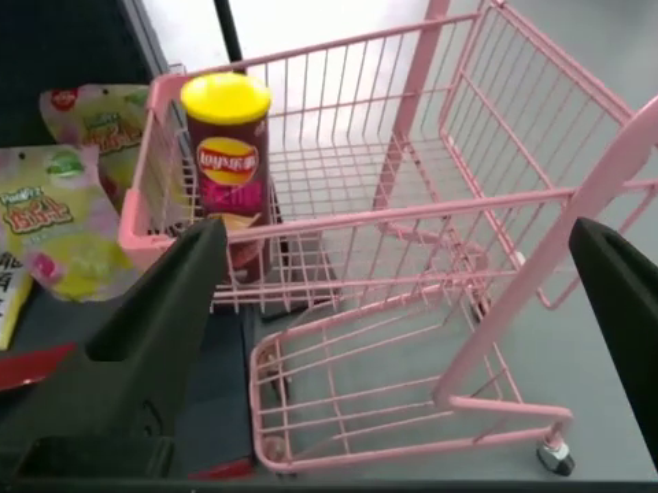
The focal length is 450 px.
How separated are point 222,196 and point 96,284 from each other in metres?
0.29

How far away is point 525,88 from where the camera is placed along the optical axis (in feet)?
5.97

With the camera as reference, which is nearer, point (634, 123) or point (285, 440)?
point (634, 123)

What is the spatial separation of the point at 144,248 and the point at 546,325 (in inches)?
40.28

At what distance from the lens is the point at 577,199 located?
1.155 ft

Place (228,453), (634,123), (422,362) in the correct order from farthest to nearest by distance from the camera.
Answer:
(422,362), (228,453), (634,123)

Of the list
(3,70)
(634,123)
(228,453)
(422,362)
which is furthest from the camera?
(422,362)

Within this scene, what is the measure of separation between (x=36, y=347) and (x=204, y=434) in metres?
0.38

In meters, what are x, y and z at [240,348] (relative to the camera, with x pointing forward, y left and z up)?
(0.962, 0.185, -0.216)

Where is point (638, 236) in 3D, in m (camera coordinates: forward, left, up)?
(1.316, -0.952, 0.031)

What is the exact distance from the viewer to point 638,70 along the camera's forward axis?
1990mm

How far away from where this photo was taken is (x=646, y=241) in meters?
1.30

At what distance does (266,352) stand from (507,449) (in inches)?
21.62

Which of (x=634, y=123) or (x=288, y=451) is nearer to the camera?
(x=634, y=123)

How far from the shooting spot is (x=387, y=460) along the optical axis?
891 mm

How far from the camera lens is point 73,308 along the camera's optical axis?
0.61m

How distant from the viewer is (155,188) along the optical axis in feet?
1.60

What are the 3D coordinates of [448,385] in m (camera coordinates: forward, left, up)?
(0.580, -0.158, -0.183)

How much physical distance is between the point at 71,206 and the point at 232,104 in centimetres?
28.5

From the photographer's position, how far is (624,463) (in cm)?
88.3

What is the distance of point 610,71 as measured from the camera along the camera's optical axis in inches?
78.44

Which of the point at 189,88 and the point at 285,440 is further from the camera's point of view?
the point at 285,440

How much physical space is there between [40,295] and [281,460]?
0.49 metres
